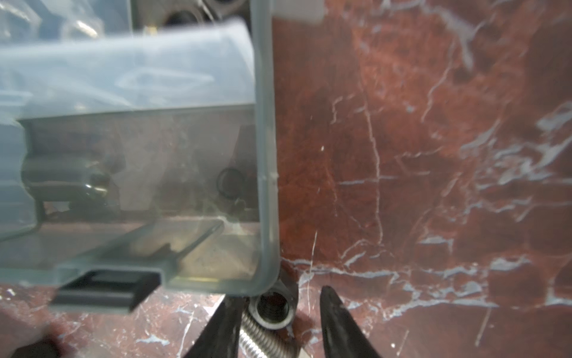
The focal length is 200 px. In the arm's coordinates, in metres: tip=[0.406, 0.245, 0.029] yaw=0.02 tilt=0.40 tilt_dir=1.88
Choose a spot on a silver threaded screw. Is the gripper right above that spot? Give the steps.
Silver threaded screw: pixel (261, 343)
Going straight down, the gripper lands at: (277, 287)
Offset right in the image: about -0.009 m
Offset up in the image: about -0.029 m
Image right, in the arm's axes = (cos(yaw), sin(yaw)) = (cos(0.02), sin(0.02)) = (1.000, 0.020)
Image up, in the arm's axes = (-sin(yaw), cos(yaw)) = (-0.020, 1.000)
Move = offset right * image right + offset up * image up = -0.009 * (1.000, 0.020) + (-0.029) * (-0.020, 1.000) = (-0.008, -0.029) m
Target = tip + move = (0.406, 0.245) + (-0.008, -0.029) = (0.398, 0.216) m
Distance to move = sqrt((-0.008)^2 + (-0.029)^2) = 0.030 m
Lined up (within 0.02 m)? 0.030 >= 0.02, so no
